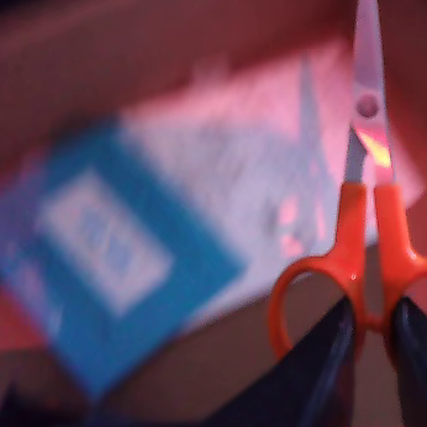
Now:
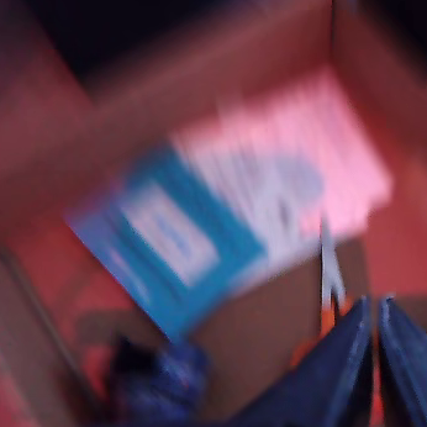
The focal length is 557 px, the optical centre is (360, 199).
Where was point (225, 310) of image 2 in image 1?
[178, 353]
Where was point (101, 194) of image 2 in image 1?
[9, 176]
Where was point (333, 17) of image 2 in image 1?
out of view
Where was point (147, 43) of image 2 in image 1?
out of view
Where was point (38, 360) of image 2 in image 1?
out of view
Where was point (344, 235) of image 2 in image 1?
hidden
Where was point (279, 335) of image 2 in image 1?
hidden
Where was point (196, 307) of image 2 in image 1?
[136, 348]
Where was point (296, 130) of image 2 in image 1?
[292, 106]
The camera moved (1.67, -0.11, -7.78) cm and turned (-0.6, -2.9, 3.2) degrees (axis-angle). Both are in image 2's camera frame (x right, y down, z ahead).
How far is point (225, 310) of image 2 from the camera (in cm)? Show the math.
In image 1: (178, 353)
Lens distortion: small
Corrected for the turn = (178, 353) rotated by (0.6, 2.9, -3.2) degrees = (218, 353)
Shift in y = 353 - 310 = 43 px
Pixels from centre = 353 - 199 = 154 px
Depth = (focal length × move down - pixels from centre × move ahead) / shift = (557 × (-0.11) - 154 × (-7.78)) / 43 = (-61.27 - (-1198.12)) / 43 = 1136.85 / 43 = 26.4 cm
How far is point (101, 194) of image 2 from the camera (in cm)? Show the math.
In image 1: (9, 176)
Lens distortion: small
Corrected for the turn = (9, 176) rotated by (0.6, 2.9, -3.2) degrees = (46, 189)
Shift in x = 46 - 101 = -55 px
Pixels from centre = 46 - 360 = -314 px
Depth = (focal length × move right - pixels from centre × move ahead) / shift = (557 × 1.67 - (-314) × (-7.78)) / (-55) = (930.19 - 2442.92) / (-55) = -1512.73 / (-55) = 27.5 cm
